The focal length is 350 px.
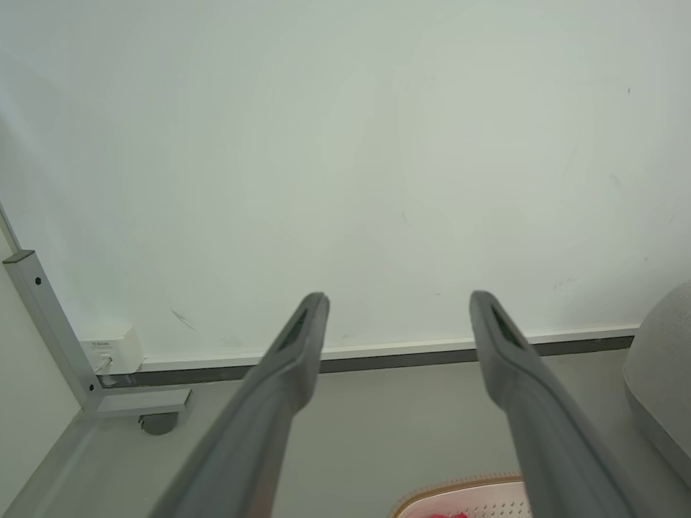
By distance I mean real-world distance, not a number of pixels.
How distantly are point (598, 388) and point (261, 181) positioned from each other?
0.828m

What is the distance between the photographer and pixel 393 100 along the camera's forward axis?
0.591 meters

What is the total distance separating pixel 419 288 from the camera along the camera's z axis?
73.8cm

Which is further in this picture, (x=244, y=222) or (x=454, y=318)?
(x=454, y=318)

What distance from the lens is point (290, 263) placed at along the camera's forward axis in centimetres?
71.6

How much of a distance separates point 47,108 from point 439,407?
878 mm

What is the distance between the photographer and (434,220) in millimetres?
675

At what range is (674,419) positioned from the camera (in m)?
0.463

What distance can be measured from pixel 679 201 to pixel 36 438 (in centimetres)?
125.5

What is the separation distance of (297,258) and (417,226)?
245 mm

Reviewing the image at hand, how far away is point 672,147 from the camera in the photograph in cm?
60.2

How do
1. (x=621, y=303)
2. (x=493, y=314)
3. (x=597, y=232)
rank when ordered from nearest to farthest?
(x=493, y=314) → (x=597, y=232) → (x=621, y=303)

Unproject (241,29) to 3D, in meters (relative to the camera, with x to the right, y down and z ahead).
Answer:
(-0.156, -0.347, 0.559)

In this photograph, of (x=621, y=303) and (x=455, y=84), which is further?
(x=621, y=303)

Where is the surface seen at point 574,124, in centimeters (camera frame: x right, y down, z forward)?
(41.5, -24.8, 59.4)

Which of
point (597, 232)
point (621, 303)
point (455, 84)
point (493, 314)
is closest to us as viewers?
point (493, 314)

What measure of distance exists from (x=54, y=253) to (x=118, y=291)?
12.8 cm

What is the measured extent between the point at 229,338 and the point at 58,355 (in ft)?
0.931

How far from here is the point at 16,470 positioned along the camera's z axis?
1.735 ft

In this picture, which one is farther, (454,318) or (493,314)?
(454,318)

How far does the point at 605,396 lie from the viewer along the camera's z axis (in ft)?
2.226

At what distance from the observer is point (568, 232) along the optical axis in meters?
0.680

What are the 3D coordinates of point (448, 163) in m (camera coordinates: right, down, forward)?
(0.188, -0.175, 0.630)
